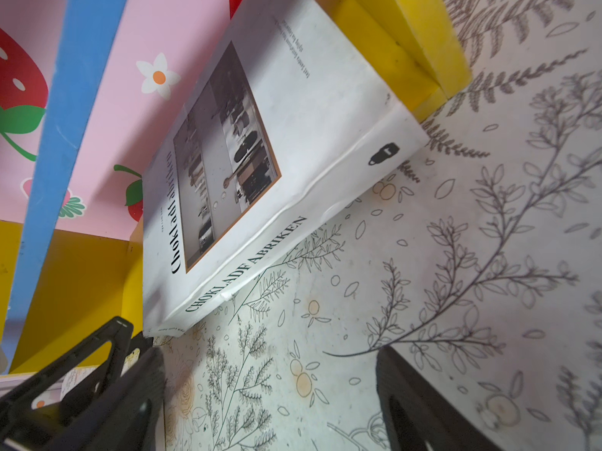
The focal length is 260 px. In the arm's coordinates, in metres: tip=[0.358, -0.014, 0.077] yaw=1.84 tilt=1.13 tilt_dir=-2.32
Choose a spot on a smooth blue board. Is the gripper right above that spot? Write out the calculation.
Smooth blue board: pixel (94, 10)
Where the gripper would land: (365, 353)
Gap right in the picture ≈ 0.008 m (measured in the arm's xy plane; from this camera angle, the point appears left of the landing spot)
Gap up in the picture ≈ 0.094 m
Picture right, in the arm's axes = (cos(yaw), sin(yaw)) = (cos(1.84), sin(1.84)) = (-0.266, 0.964)
Picture up, in the arm's axes = (-sin(yaw), cos(yaw)) = (-0.964, -0.266)
Move = gap right * picture right + gap up * picture up = 0.008 * (-0.266, 0.964) + 0.094 * (-0.964, -0.266) = (-0.093, -0.017) m
New position = tip + move = (0.358, -0.014) + (-0.093, -0.017) = (0.265, -0.031) m
Length of the move = sqrt((-0.093)^2 + (-0.017)^2) = 0.095 m
Lined up (within 0.02 m)? 0.095 >= 0.02, so no
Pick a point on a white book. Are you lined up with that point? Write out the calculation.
White book: pixel (293, 126)
Where the gripper would land: (365, 353)
Gap right in the picture ≈ 0.006 m (measured in the arm's xy plane; from this camera angle, the point appears left of the landing spot)
Gap up in the picture ≈ 0.106 m
Picture right, in the arm's axes = (cos(yaw), sin(yaw)) = (cos(1.84), sin(1.84)) = (-0.266, 0.964)
Picture up, in the arm's axes = (-sin(yaw), cos(yaw)) = (-0.964, -0.266)
Move = gap right * picture right + gap up * picture up = 0.006 * (-0.266, 0.964) + 0.106 * (-0.964, -0.266) = (-0.104, -0.022) m
New position = tip + move = (0.358, -0.014) + (-0.104, -0.022) = (0.254, -0.036) m
Length of the move = sqrt((-0.104)^2 + (-0.022)^2) = 0.106 m
Lined up (within 0.02 m)? 0.106 >= 0.02, so no
